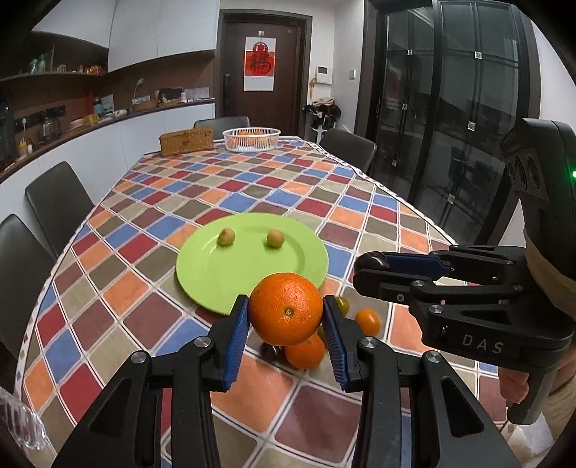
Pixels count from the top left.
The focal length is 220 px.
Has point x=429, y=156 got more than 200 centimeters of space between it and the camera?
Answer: nope
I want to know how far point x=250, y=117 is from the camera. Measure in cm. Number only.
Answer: 216
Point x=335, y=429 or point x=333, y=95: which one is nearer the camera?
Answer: point x=335, y=429
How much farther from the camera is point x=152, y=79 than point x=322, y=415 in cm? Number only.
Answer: 122
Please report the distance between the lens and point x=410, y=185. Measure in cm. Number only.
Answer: 150
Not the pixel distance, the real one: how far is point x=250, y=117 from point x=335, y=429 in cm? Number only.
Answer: 260
